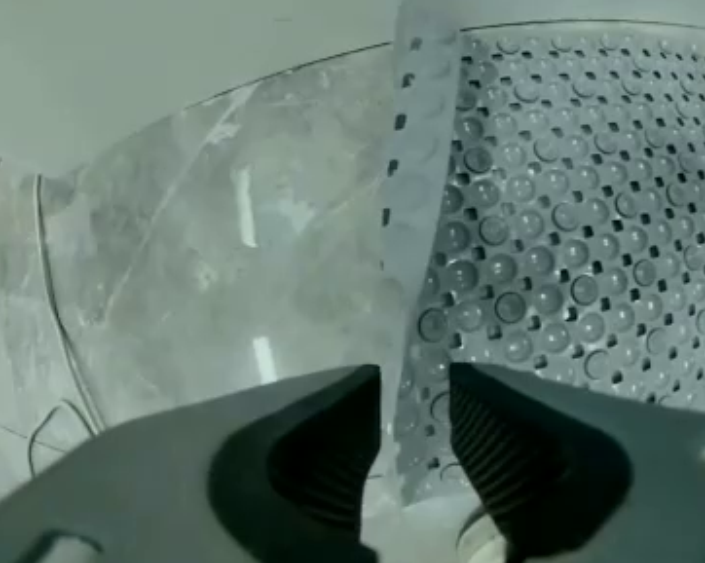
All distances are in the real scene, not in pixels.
Length of the straight line joining point x=378, y=135 and point x=635, y=226? A rough figure will do. Tell me briefly.
Going straight from point x=378, y=135 to point x=635, y=226 covers 21cm.
Say the depth of point x=534, y=265. A rough figure will do. Use a full sentence.
The distance between the camera and point x=534, y=265 comes out to 17cm.
How far back from the lens is point x=635, y=226? A rough figure will do. Tell me briefly.
The estimated depth of point x=635, y=226 from the camera is 15cm.
How far away from the viewer does point x=378, y=135 sit? A rough figure will do. Use a full sentence.
As far as I can tell, point x=378, y=135 is 21cm from the camera.
